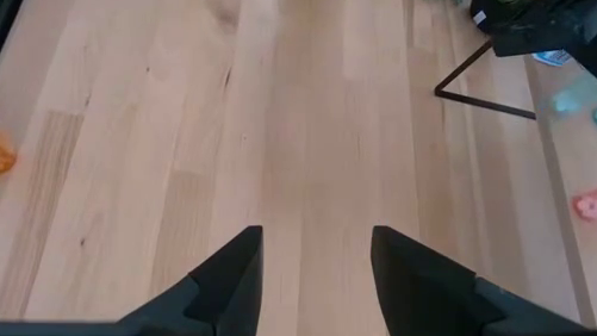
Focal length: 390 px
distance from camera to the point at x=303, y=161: 17 in
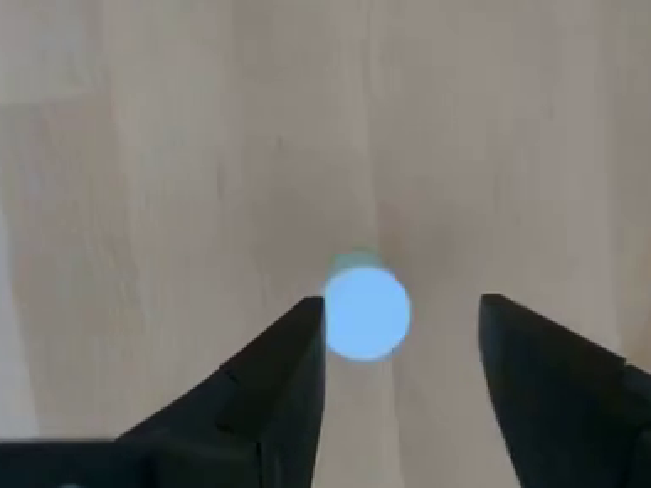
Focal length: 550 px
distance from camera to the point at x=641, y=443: 2 in
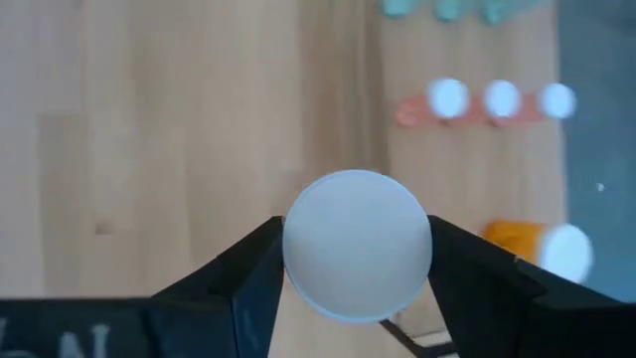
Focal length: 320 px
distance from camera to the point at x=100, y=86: 14 in
